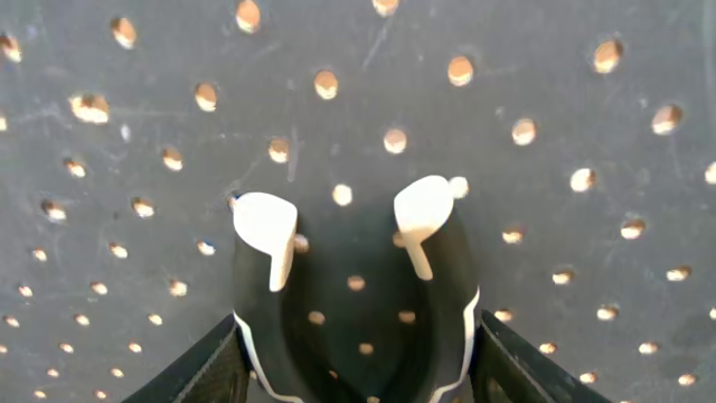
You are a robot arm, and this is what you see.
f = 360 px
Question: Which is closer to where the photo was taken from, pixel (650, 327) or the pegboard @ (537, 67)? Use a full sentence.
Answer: From the camera's viewpoint, the closer of pixel (650, 327) and the pegboard @ (537, 67) is the pegboard @ (537, 67).

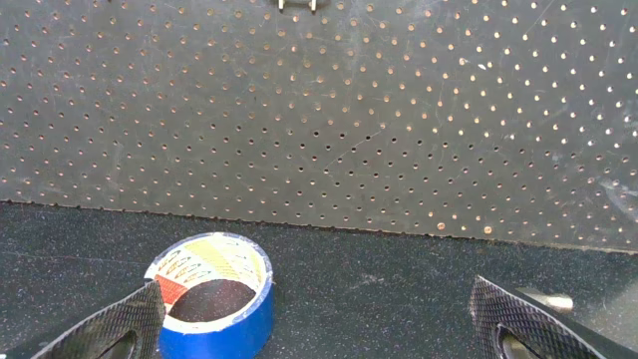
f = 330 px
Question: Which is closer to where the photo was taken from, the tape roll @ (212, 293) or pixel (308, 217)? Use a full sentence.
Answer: From the camera's viewpoint, the closer of the tape roll @ (212, 293) and pixel (308, 217) is the tape roll @ (212, 293).

